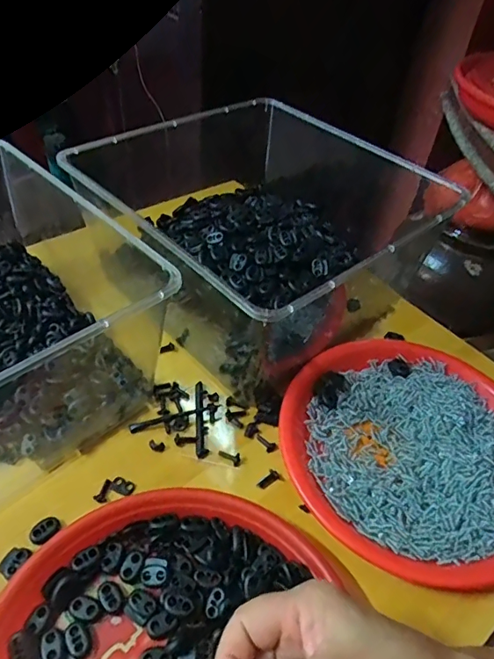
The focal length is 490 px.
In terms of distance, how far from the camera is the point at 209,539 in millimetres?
357

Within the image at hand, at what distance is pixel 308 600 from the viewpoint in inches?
9.75

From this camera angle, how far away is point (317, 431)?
0.437 m

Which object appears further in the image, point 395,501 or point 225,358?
point 225,358

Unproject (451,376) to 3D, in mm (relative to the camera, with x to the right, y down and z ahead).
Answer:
(201, 46, 485)

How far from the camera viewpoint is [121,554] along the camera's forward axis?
1.148ft

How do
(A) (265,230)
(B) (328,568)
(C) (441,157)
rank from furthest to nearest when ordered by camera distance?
1. (C) (441,157)
2. (A) (265,230)
3. (B) (328,568)

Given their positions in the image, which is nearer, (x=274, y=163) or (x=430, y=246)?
(x=274, y=163)

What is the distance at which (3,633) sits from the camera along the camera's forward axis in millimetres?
303

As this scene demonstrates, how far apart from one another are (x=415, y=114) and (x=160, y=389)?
1.006 m

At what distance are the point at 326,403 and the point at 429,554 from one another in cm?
14.7

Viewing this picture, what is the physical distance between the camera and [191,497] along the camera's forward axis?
36.7cm

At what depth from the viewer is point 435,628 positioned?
1.129 feet

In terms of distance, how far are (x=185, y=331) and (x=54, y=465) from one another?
0.177 m

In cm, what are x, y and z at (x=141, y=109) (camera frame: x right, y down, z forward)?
(-21.5, -44.6, 100.0)

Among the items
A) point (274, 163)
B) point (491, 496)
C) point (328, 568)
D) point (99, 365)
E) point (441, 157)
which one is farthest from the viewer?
point (441, 157)

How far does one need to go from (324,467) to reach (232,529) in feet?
0.316

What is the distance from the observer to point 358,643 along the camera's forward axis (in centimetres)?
22.3

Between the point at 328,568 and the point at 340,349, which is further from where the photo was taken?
the point at 340,349

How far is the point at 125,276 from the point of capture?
0.547 m

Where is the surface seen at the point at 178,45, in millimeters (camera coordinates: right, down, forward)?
(-113, -473, 822)

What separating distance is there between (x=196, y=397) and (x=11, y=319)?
7.75 inches

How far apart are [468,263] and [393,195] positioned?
0.213 metres
